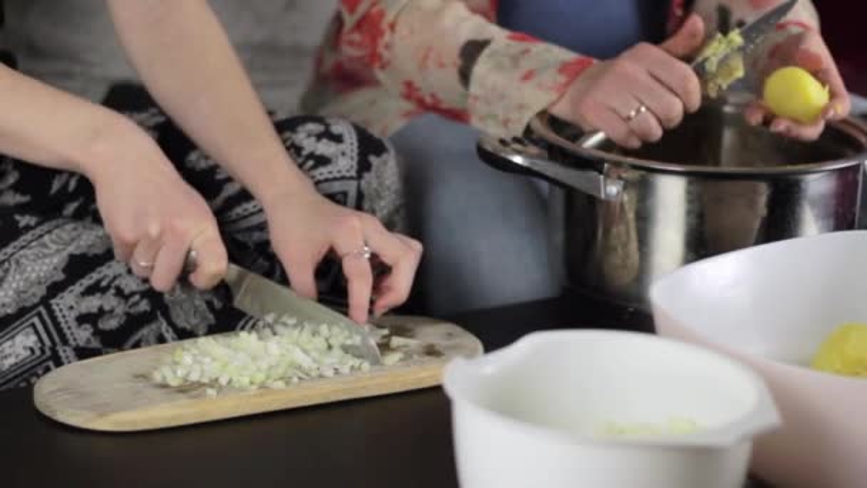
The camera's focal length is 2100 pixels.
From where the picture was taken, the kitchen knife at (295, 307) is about 1738 millimetres away.
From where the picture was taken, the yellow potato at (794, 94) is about 1938 millimetres away.
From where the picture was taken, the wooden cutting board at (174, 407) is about 1607 millimetres away.
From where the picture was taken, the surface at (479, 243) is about 2183 millimetres away.
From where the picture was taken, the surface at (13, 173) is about 2001 millimetres away.
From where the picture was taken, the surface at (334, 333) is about 1717 millimetres away.
